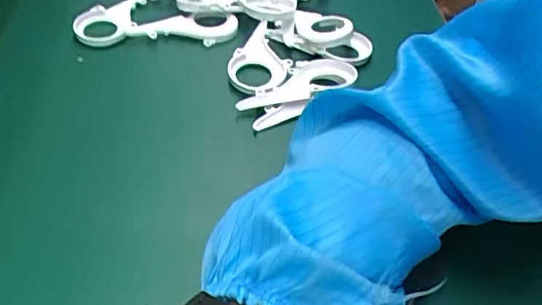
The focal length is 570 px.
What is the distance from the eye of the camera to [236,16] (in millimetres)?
488

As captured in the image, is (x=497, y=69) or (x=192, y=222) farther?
(x=192, y=222)

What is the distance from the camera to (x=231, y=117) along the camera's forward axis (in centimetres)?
41.9

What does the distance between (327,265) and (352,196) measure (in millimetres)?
44

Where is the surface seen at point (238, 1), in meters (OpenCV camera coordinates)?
(-0.028, -0.130, 0.487)

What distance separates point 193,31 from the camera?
47.4 cm

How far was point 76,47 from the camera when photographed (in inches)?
18.09

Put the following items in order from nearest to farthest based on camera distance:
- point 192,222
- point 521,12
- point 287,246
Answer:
point 287,246
point 521,12
point 192,222

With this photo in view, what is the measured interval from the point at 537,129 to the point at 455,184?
46 millimetres

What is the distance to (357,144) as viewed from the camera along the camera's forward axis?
0.287 meters

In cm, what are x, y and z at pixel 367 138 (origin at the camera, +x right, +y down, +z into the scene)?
(4.9, -0.7, 28.8)

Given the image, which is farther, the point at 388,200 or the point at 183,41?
the point at 183,41

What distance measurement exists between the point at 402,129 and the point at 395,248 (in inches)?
2.37

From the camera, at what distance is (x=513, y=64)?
25.8 centimetres

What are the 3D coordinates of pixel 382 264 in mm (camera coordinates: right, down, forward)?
(52, 52, 263)

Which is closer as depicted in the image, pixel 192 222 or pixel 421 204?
pixel 421 204

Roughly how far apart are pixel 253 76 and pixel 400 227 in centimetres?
21.7

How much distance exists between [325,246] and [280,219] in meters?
0.027

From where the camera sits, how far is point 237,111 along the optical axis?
41.5 centimetres

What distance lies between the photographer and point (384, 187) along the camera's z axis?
274mm

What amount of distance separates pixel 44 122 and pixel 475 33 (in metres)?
0.304

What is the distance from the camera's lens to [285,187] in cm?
26.0

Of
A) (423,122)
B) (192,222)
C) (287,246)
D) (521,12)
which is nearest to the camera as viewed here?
(287,246)
